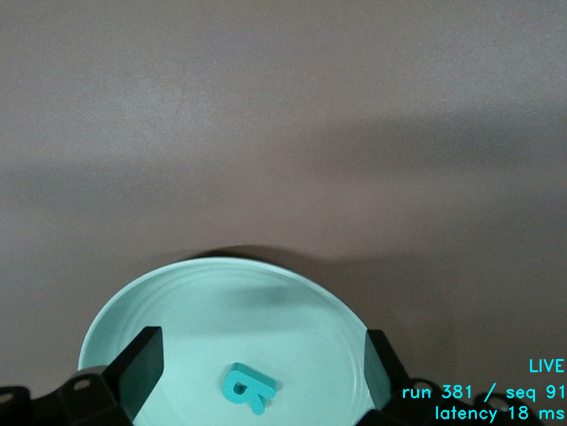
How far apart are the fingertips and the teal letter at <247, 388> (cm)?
8.1cm
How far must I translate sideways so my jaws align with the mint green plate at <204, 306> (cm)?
left: 4.3cm
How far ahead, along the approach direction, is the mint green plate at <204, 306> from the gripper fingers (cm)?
5.9cm
